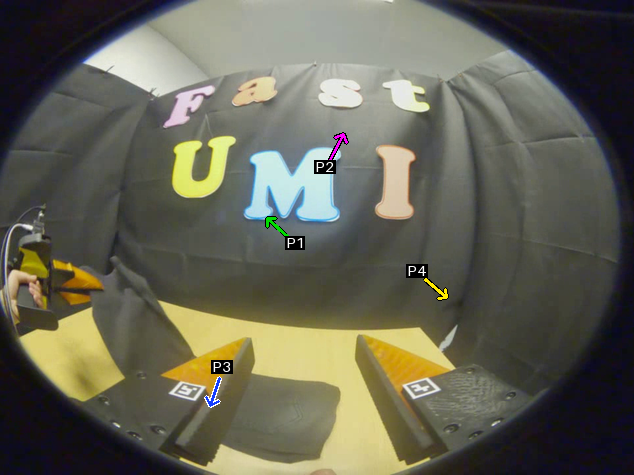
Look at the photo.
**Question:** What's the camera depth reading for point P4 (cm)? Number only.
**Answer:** 78.9

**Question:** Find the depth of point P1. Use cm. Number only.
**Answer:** 82.8

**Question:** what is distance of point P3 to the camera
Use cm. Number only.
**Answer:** 5.2

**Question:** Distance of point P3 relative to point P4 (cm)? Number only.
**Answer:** 97.3

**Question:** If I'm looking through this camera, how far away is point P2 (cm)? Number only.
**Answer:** 83.6

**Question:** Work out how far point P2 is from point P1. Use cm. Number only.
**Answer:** 51.4

